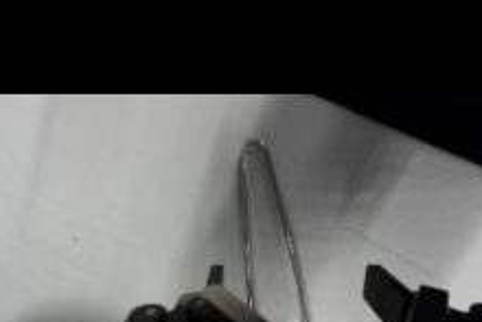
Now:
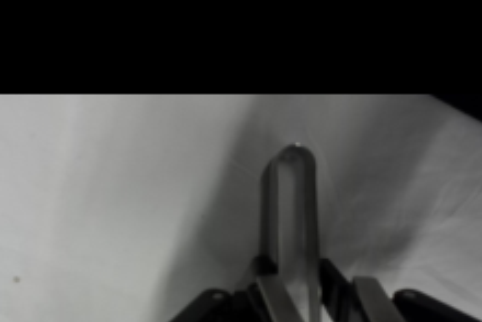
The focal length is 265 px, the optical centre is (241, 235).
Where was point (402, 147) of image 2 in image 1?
[326, 144]
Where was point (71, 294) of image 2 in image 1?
[109, 249]
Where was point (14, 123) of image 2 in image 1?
[72, 138]
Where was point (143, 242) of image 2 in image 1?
[155, 213]
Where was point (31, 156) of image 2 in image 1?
[83, 159]
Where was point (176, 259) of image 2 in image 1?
[177, 224]
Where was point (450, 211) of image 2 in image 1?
[365, 187]
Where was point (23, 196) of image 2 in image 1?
[78, 184]
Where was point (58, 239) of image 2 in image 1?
[100, 212]
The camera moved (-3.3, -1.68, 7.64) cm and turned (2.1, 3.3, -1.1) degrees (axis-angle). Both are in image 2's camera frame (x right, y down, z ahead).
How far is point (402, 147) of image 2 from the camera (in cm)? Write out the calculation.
In image 1: (326, 144)
Lens distortion: small
Without the rotation = (326, 144) rotated by (-2.1, -3.3, 1.1) degrees = (310, 158)
Parallax in x = 310 - 402 = -92 px
Pixels from centre = 310 - 241 = 69 px
Depth = (focal length × move right - pixels from centre × move ahead) / parallax = (265 × (-3.3) - 69 × 7.64) / (-92) = (-874.5 - 527.16) / (-92) = -1401.66 / (-92) = 15.2 cm
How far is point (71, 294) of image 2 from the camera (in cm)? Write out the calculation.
In image 1: (109, 249)
Lens distortion: small
Without the rotation = (109, 249) rotated by (-2.1, -3.3, 1.1) degrees = (89, 257)
Parallax in y = 257 - 294 = -37 px
Pixels from centre = 257 - 235 = 22 px
Depth = (focal length × move down - pixels from centre × move ahead) / parallax = (265 × (-1.68) - 22 × 7.64) / (-37) = (-445.2 - 168.08) / (-37) = -613.28 / (-37) = 16.6 cm
